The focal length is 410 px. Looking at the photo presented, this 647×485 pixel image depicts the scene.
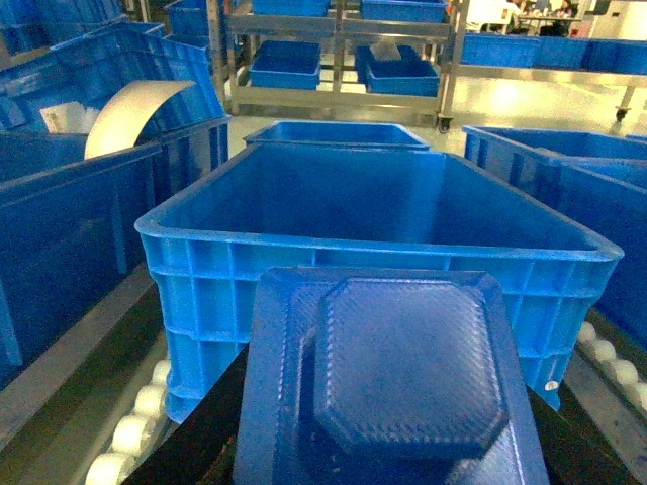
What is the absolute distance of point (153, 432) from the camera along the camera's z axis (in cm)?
33.0

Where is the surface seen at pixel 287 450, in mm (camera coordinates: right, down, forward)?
(-7, 29, 59)

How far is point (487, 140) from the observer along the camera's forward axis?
0.884 meters

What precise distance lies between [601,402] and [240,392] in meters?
0.376

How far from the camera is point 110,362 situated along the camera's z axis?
0.391m

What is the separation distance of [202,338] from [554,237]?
0.917 feet

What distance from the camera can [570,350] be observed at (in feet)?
0.951

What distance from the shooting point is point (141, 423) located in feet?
1.062

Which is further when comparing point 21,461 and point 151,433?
point 151,433

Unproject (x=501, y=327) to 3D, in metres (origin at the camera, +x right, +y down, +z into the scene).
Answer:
(0.028, 0.012, 0.067)

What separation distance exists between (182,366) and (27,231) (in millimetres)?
195

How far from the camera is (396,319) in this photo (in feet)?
0.211

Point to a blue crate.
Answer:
(374, 253)

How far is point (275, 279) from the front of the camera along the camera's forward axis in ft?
0.225

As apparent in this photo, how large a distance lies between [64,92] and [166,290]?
21.66 inches

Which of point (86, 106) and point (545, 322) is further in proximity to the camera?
point (86, 106)

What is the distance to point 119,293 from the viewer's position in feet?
1.528

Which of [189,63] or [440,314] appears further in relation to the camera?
[189,63]
